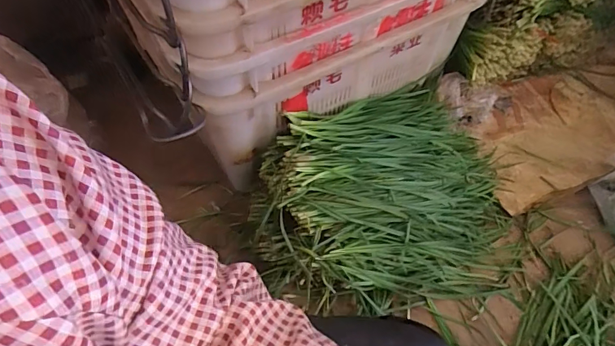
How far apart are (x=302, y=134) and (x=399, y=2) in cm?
28.2

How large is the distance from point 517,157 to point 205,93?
0.804 meters

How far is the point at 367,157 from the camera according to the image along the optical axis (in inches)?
31.30

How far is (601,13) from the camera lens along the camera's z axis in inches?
45.79

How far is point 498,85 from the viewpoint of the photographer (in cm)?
116.8

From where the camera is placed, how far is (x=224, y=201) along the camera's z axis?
936 millimetres

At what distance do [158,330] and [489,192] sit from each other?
2.885 ft

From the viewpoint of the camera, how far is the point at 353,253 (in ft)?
2.561

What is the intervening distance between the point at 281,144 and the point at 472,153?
502 mm

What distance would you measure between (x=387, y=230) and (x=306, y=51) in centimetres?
38.6

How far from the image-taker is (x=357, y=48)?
0.751 m

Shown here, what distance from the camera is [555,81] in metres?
1.231

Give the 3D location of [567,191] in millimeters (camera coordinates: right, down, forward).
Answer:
(637, 44, 986)

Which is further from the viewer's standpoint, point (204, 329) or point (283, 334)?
point (283, 334)

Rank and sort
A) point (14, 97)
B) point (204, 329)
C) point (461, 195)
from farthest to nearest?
point (461, 195) → point (204, 329) → point (14, 97)

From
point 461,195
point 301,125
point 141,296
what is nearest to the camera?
point 141,296

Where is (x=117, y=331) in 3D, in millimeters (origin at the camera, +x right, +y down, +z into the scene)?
(-91, 76, 195)

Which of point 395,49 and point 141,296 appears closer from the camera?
point 141,296

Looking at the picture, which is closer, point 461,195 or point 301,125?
point 301,125

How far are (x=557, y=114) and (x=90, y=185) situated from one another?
1293mm

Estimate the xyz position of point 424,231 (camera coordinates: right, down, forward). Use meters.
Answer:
(0.247, 0.123, 0.851)

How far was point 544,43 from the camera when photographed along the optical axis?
1.077 m

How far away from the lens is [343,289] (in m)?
0.837
